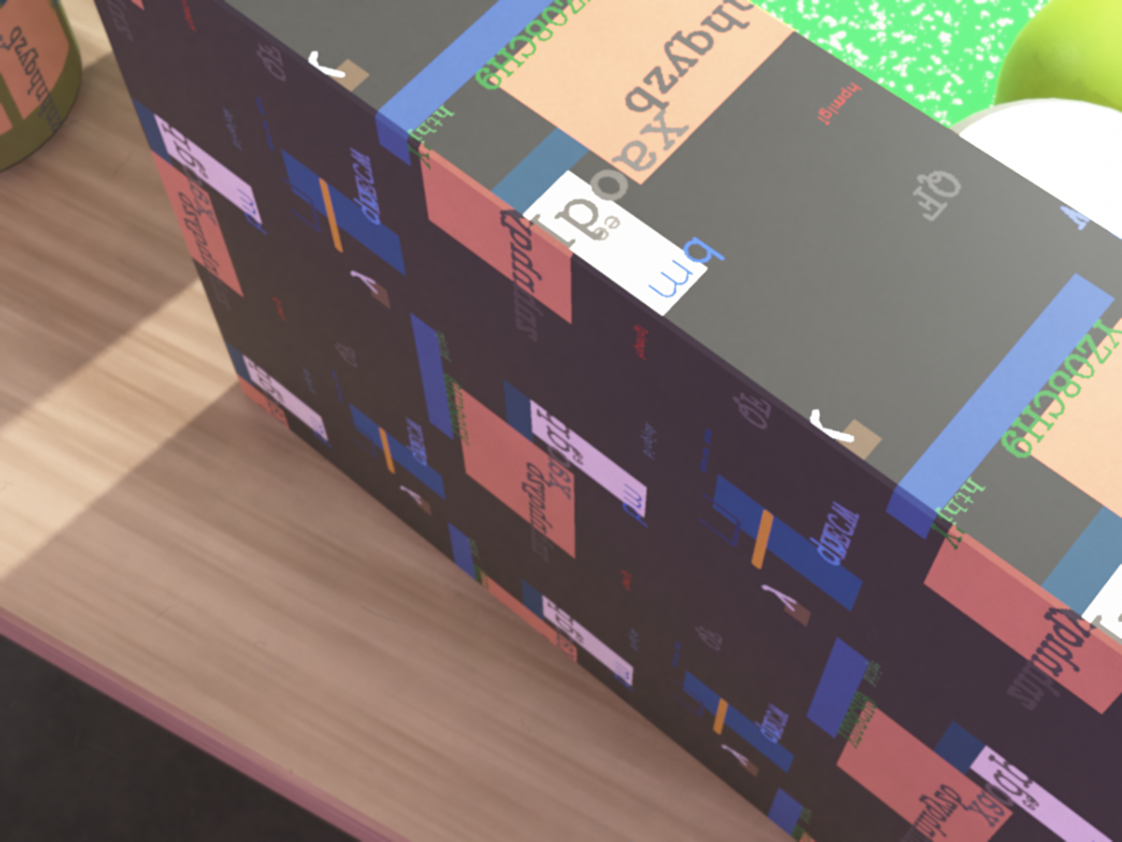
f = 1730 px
Along the camera's viewing axis, the spot at pixel (395, 483) is 0.422 m out.
Looking through the camera, the spot at pixel (770, 143) is about 0.266 m away.
The spot at pixel (1053, 428) lies at roughly 0.244 m from the camera.
